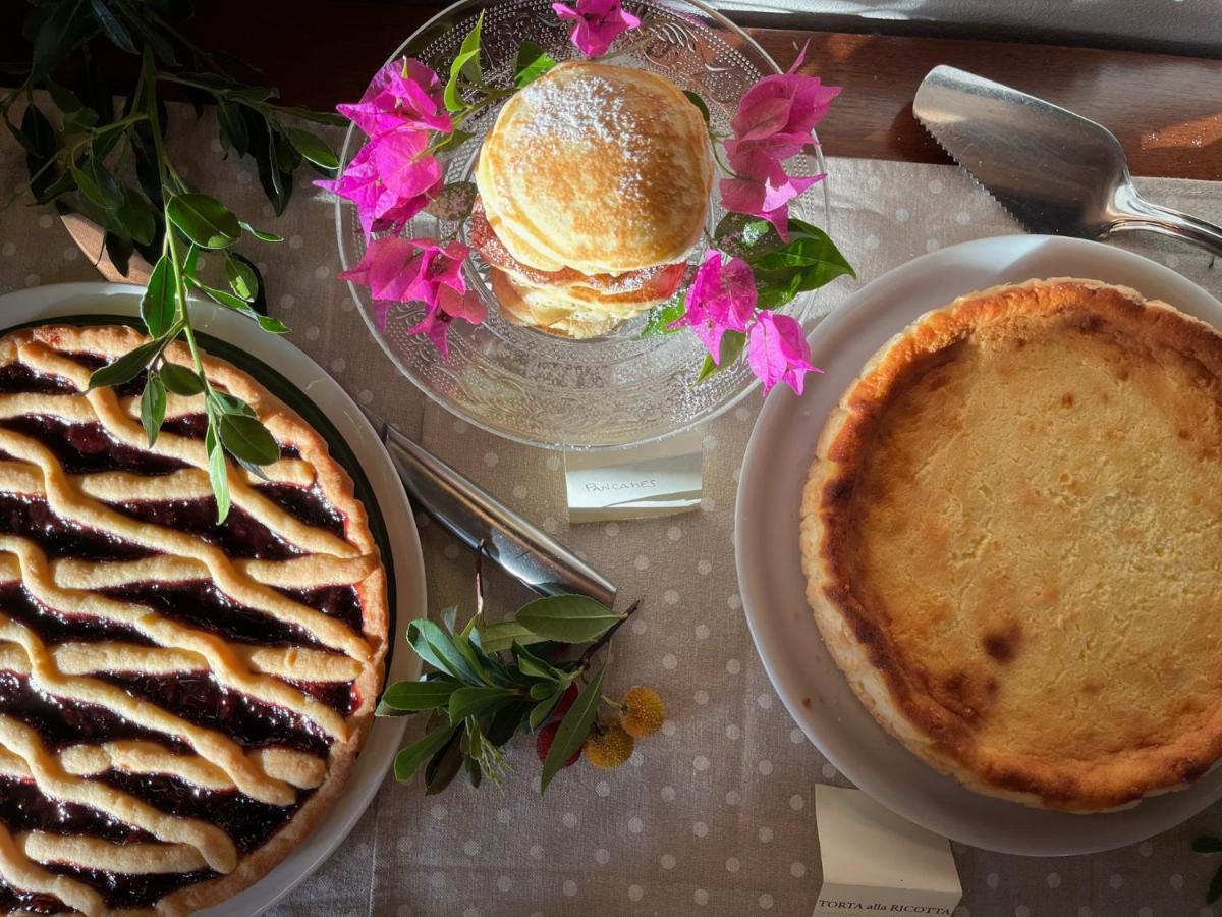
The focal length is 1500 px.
### Give the depth of the pink bougainvillea flower @ (415,277) relative to the camera. I need it in cm. Round it. Leave out the unit.
67

### Would a 5 cm slot accommodate the leafy sprig on table @ (502,689) widthwise? Return a boolean.
False

### Can I get the width of the stack of pancake, in cm? Round it. Leave out the unit.
10

### What distance separates the leafy sprig on table @ (502,689) from the camera, in cm? Round it. Leave out the unit.
74

